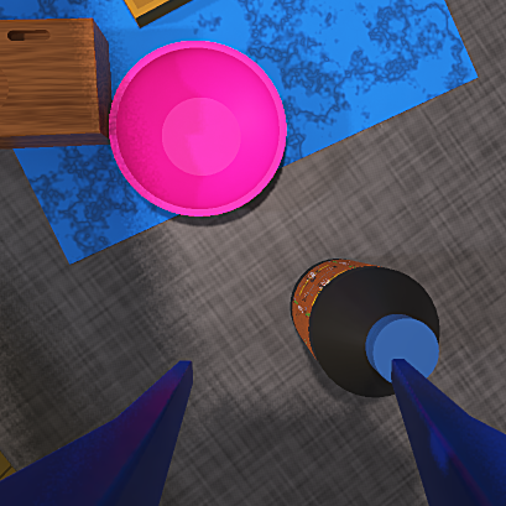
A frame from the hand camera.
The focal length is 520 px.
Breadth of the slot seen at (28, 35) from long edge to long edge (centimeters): 0.6 centimetres
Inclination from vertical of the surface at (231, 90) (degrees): 51 deg
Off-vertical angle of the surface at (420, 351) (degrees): 90 deg
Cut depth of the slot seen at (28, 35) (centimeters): 0.5 centimetres
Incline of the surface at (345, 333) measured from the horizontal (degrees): 54 deg
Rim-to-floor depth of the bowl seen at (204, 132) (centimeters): 2.8 centimetres
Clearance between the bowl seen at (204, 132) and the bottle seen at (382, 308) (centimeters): 6.4 centimetres
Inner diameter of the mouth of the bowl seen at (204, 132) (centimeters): 10.6 centimetres
